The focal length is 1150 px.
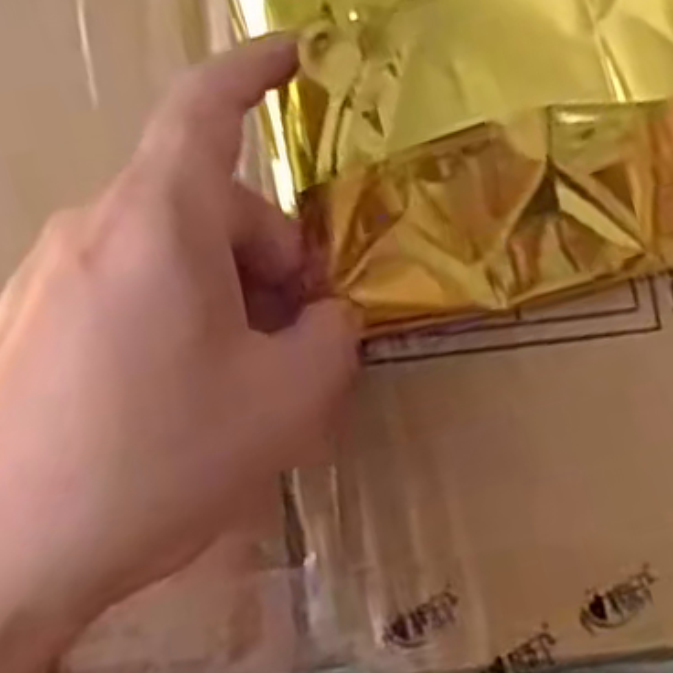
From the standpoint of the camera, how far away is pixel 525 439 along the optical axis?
1.015 feet

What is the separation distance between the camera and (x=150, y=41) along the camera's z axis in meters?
0.331

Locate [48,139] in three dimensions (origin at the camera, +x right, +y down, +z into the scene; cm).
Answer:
(-8.2, -5.6, 32.2)

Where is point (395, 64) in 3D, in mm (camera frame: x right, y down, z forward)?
(16, -72, 299)

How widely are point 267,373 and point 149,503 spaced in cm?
4.0

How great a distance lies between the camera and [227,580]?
31.6 centimetres

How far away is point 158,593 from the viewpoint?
315 mm

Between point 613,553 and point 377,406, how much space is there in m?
0.072

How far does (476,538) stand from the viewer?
0.310 m

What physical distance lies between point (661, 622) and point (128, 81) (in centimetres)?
20.7

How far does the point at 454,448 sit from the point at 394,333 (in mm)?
34

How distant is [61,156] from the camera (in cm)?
32.2

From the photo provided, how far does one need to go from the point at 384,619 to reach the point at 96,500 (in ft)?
0.356

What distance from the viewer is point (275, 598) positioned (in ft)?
1.031

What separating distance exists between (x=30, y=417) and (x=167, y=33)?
14.9cm

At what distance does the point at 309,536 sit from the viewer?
0.315 meters

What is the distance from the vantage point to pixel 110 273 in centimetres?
23.5

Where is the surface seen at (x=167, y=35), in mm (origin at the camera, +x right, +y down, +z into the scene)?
(-50, -89, 332)
